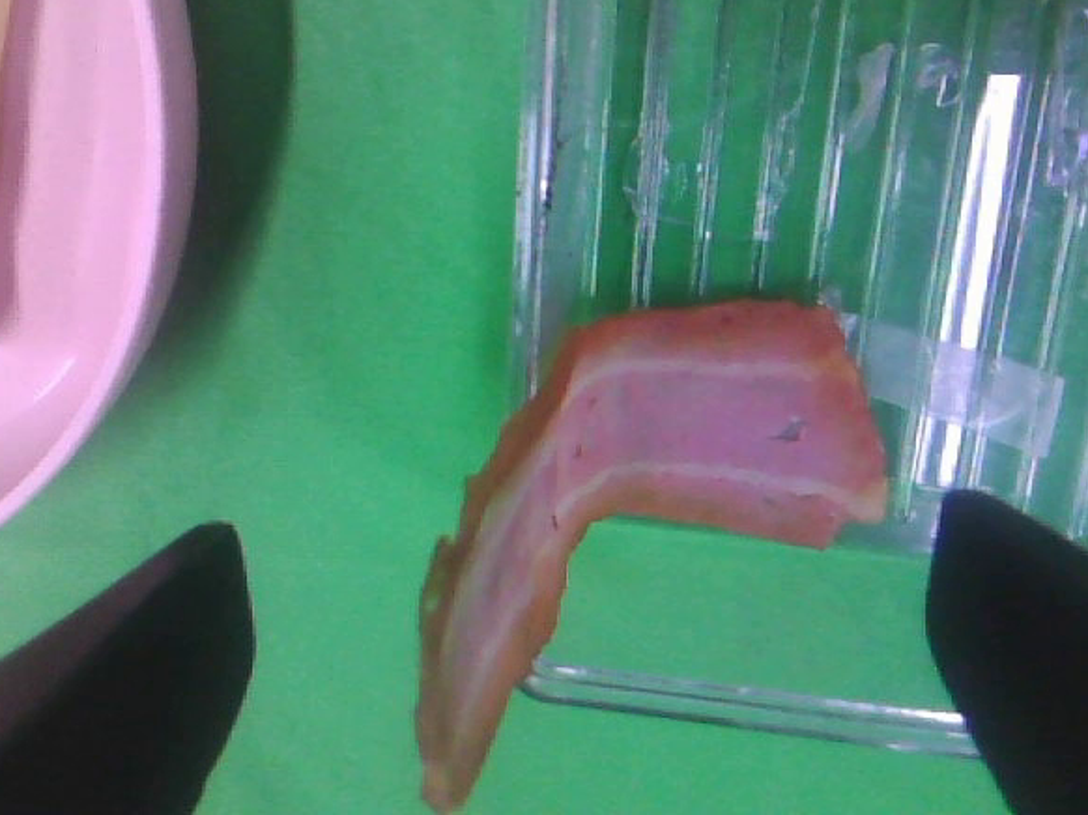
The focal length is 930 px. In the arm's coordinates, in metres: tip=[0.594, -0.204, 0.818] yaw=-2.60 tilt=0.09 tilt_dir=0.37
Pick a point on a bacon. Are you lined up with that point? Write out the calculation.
Bacon: pixel (701, 442)
Spot straight below the gripper: (592, 407)
Error right in the image ~ 0.021 m
Error up in the image ~ -0.012 m
Image right, in the arm's axes = (cos(yaw), sin(yaw)) = (cos(-2.60), sin(-2.60)) = (-0.857, -0.516)
Image up, in the arm's axes = (-sin(yaw), cos(yaw)) = (0.516, -0.857)
Move = error right * image right + error up * image up = 0.021 * (-0.857, -0.516) + (-0.012) * (0.516, -0.857) = (-0.024, -0.001) m
Goal = tip + move = (0.594, -0.204) + (-0.024, -0.001) = (0.570, -0.205) m
Length of the move = sqrt((-0.024)**2 + (-0.001)**2) = 0.024 m
Lined up (within 0.02 m)? 0.024 >= 0.02, so no
